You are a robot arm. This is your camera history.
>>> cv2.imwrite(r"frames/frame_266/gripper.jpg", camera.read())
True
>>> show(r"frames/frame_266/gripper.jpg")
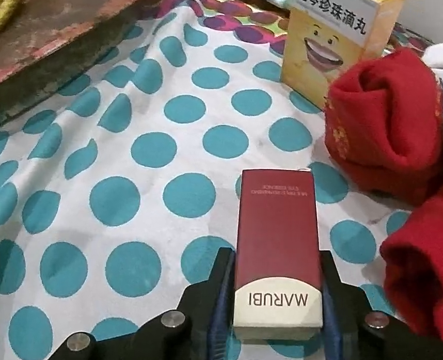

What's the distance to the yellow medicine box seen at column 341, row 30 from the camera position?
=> approx. 142mm
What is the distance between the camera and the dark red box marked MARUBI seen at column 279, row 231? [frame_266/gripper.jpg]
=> approx. 108mm
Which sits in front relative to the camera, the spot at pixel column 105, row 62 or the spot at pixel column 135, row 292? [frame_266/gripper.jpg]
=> the spot at pixel column 135, row 292
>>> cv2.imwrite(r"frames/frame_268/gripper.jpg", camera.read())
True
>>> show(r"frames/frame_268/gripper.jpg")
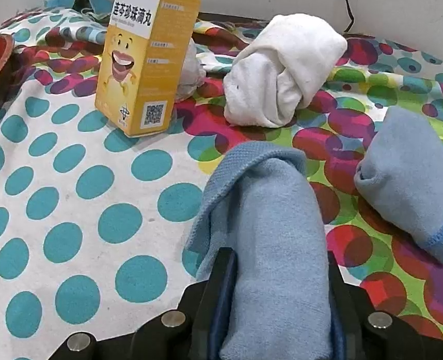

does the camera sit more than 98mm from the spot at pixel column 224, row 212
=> yes
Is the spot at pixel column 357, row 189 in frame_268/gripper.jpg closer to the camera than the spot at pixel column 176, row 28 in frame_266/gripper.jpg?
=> yes
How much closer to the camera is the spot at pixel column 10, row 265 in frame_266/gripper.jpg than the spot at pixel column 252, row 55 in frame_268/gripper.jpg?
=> 54mm
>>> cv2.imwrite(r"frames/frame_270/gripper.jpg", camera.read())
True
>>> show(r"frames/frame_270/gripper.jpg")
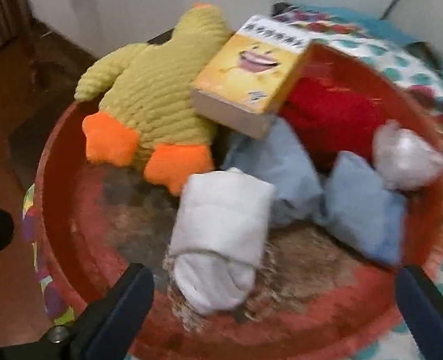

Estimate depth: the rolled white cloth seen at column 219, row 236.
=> approx. 168mm
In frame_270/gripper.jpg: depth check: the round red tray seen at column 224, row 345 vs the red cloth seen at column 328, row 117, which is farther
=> the red cloth
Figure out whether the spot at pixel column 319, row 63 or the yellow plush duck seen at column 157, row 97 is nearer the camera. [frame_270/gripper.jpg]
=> the yellow plush duck seen at column 157, row 97
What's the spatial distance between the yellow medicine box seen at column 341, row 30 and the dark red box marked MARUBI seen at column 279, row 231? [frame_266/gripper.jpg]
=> approx. 109mm
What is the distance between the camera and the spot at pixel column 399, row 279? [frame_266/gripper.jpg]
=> approx. 113mm
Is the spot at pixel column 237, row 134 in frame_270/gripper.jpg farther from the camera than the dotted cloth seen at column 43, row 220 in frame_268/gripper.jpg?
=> yes
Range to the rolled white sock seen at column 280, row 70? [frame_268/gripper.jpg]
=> approx. 174mm
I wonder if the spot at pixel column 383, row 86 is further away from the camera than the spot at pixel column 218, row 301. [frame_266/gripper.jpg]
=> yes
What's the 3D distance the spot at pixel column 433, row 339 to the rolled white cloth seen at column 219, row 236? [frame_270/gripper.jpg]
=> approx. 119mm
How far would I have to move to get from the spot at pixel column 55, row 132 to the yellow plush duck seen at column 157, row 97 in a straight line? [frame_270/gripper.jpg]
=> approx. 108mm
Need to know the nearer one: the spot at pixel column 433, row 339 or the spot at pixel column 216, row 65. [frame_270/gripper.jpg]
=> the spot at pixel column 433, row 339
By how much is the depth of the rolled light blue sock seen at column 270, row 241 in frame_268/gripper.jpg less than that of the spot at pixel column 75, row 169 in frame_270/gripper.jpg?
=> 168mm
